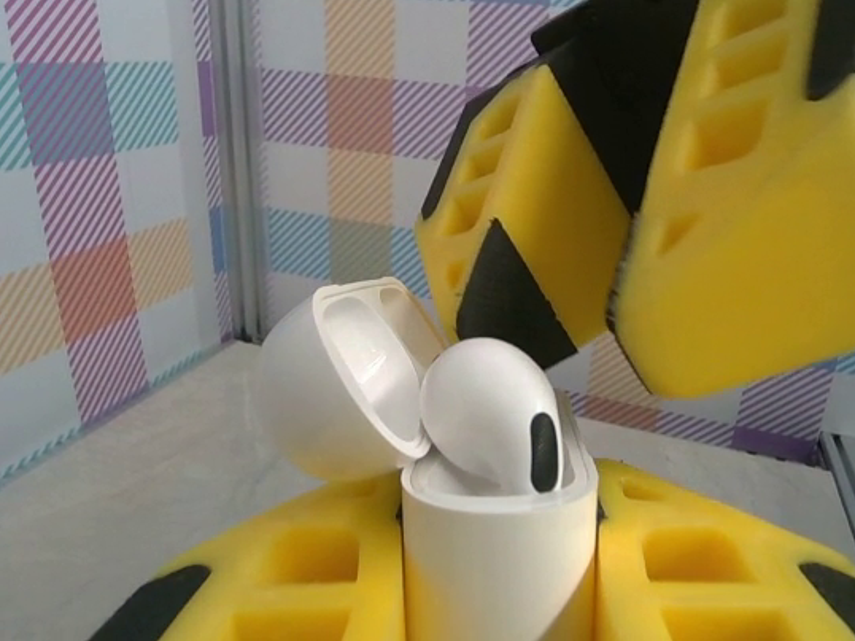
### The earbud at (491,419): how wide?
0.015 meters

### Depth of the lid at (321,352) from the viewer?
1. 0.057 meters
2. 0.037 meters
1

